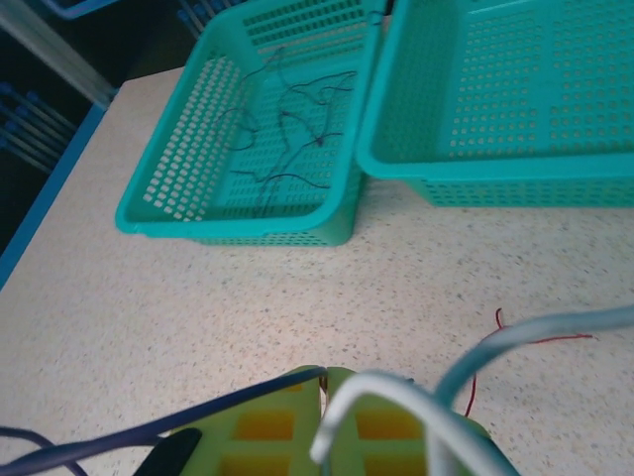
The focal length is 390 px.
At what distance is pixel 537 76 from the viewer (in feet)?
1.280

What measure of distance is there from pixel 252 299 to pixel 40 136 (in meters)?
0.641

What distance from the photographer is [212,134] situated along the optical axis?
0.508 m

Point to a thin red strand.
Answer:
(500, 327)

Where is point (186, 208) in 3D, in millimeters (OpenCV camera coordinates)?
(-159, -40, 468)

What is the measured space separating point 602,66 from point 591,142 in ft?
0.293

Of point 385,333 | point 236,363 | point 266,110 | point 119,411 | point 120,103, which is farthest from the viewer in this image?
point 120,103

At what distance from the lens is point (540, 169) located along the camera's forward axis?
0.781 ft

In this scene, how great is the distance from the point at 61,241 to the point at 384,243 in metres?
0.541

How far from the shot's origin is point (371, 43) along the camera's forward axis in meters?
0.363

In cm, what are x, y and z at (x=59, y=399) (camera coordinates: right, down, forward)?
(-31.2, 18.9, 46.3)

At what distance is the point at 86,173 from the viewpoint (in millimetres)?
698

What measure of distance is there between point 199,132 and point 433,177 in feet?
1.104

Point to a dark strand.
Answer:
(204, 408)

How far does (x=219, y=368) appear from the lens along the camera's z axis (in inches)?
15.42

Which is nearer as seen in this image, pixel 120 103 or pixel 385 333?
pixel 385 333

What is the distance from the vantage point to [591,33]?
386 millimetres

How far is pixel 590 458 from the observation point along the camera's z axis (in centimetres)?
24.6

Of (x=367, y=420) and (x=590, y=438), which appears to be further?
(x=590, y=438)
